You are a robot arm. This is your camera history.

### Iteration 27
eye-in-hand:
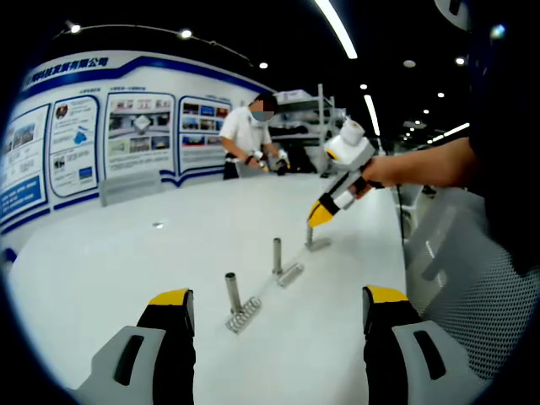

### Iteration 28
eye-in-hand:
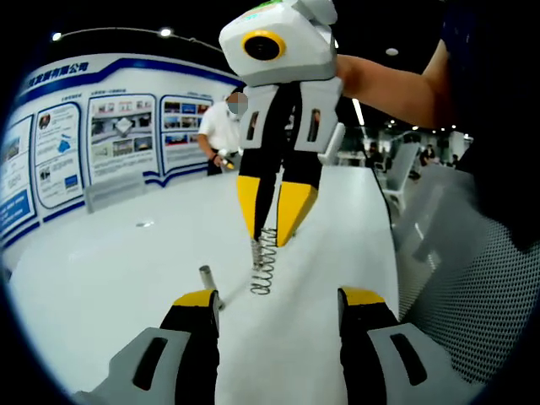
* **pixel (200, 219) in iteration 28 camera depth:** 44.5 centimetres
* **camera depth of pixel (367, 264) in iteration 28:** 23.5 centimetres
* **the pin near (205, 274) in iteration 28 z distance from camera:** 15.6 centimetres
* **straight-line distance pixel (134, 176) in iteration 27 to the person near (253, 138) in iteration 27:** 104.9 centimetres
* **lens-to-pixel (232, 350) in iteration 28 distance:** 12.3 centimetres
